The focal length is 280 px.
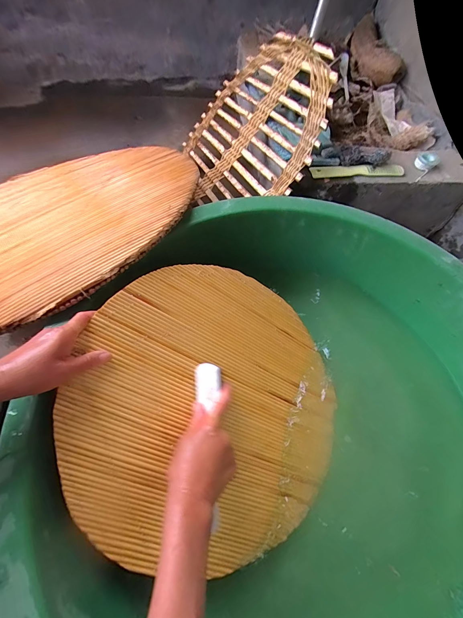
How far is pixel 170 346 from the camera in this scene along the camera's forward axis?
41.7 centimetres

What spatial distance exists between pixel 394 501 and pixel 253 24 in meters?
1.355

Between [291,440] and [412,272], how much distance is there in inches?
15.38

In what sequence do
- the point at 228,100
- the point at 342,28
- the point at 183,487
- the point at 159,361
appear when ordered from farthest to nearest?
the point at 342,28, the point at 228,100, the point at 159,361, the point at 183,487

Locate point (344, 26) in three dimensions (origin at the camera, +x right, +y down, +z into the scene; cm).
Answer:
(40.2, -100.0, 98.4)

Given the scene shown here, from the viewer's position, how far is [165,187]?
543 millimetres

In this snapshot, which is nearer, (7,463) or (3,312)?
(7,463)

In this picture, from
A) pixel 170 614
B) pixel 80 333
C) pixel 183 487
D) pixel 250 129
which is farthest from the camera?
pixel 250 129

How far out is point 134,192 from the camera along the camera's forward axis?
553mm

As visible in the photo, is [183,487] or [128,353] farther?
[128,353]

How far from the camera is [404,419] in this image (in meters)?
0.487

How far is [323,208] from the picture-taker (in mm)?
545

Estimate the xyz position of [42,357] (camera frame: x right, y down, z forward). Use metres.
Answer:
(-0.206, 0.053, 0.302)

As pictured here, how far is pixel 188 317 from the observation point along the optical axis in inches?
17.58

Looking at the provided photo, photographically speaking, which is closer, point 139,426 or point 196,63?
point 139,426

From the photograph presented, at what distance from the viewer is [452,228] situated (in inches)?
28.21

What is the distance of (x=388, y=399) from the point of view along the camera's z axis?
1.673 ft

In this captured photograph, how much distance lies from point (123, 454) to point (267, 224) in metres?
0.453

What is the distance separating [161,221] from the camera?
0.461 m

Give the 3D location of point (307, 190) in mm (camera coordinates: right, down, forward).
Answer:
(162, -251, 588)

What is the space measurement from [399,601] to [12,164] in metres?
1.382

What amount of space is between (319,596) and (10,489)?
1.306 ft

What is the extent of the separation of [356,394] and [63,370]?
478 mm
